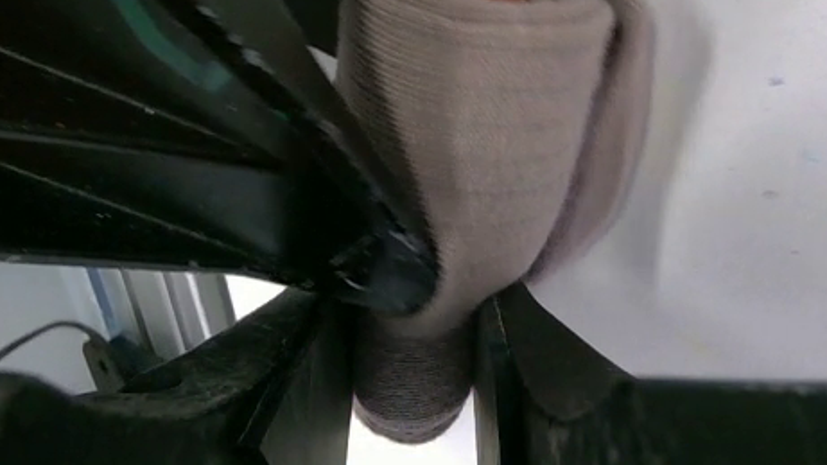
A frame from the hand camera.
viewer distance to the taupe fabric at pixel (504, 106) ... 3.9 inches
sideways alignment to the taupe fabric at pixel (504, 106) ... 0.6 inches to the right
